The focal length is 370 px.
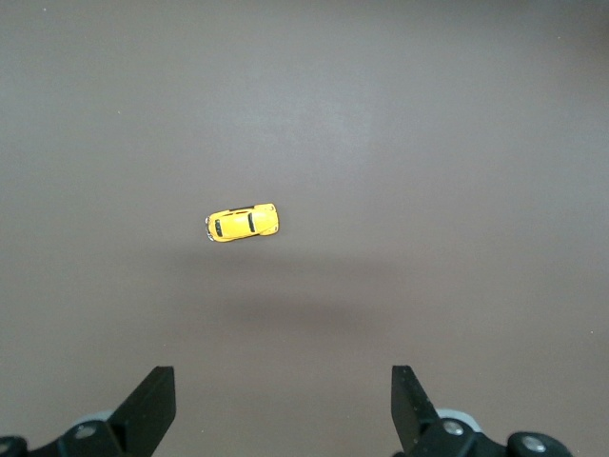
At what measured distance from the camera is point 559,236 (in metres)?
0.584

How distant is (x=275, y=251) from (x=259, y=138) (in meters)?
0.174

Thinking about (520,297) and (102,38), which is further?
(520,297)

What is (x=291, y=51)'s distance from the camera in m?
0.534

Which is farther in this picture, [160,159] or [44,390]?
[44,390]

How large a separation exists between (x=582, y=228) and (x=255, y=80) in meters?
0.560

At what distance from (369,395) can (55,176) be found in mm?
607

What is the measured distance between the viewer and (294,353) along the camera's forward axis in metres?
0.604

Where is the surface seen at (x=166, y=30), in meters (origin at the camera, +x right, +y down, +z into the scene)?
(-0.202, -0.290, 0.526)

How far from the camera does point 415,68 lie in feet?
1.774

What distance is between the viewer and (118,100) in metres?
0.539

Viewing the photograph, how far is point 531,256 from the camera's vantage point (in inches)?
23.14

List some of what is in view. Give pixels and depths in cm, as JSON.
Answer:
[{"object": "car", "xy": [241, 222], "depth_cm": 53.8}]

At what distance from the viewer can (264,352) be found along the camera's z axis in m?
0.603

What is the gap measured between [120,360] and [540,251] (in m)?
0.703

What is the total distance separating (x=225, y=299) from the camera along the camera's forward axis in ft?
1.932

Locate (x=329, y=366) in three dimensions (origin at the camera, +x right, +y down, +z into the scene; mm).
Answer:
(37, 220, 609)
